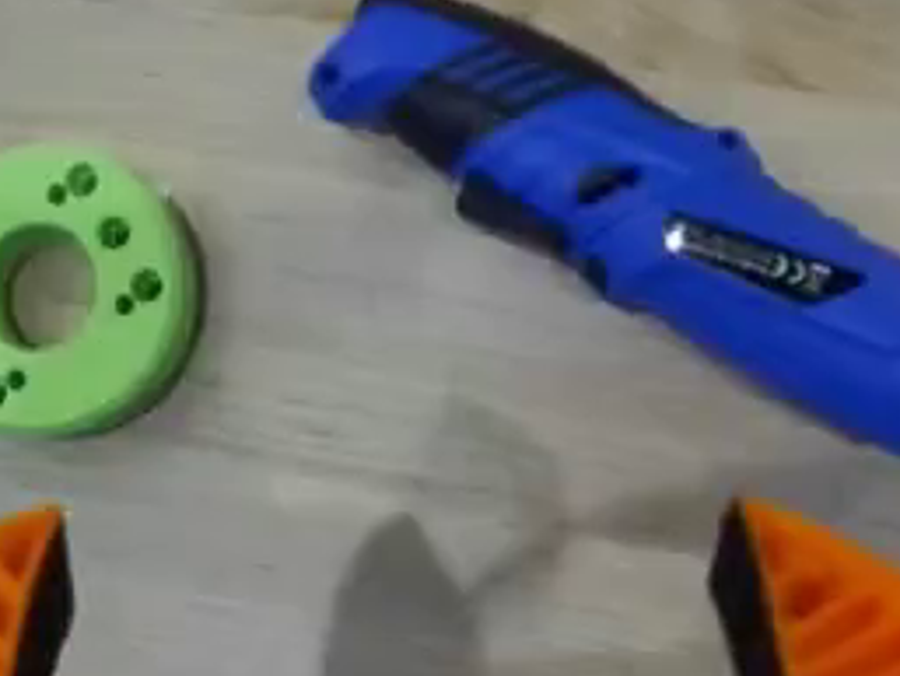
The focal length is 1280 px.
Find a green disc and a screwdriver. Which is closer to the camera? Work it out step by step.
Green disc: at (50, 285), depth: about 40.2 cm
Screwdriver: at (670, 211), depth: about 33.2 cm
Depths: 33.2 < 40.2
Closer: screwdriver
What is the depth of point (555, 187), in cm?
34.2
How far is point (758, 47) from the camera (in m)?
0.372
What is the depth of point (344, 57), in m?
0.357
